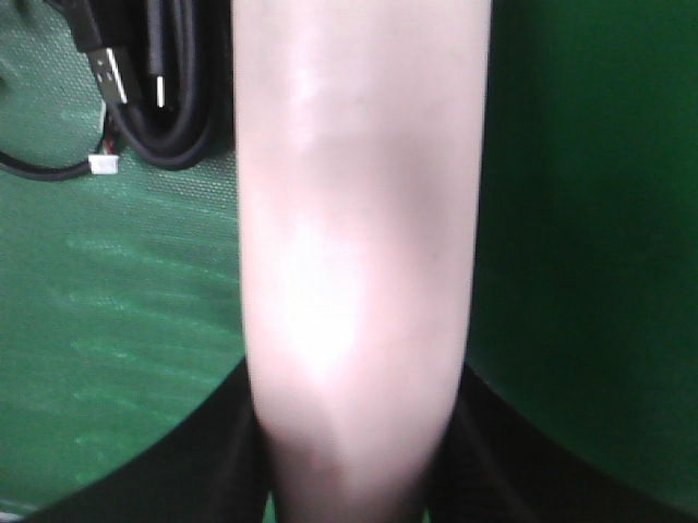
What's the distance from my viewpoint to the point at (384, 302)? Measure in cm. 8.5 centimetres
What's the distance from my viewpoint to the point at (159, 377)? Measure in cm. 19.0 centimetres
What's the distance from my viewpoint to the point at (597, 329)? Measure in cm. 17.0 centimetres
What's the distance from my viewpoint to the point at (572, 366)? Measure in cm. 17.5 centimetres
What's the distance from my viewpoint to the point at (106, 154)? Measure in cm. 15.7 centimetres
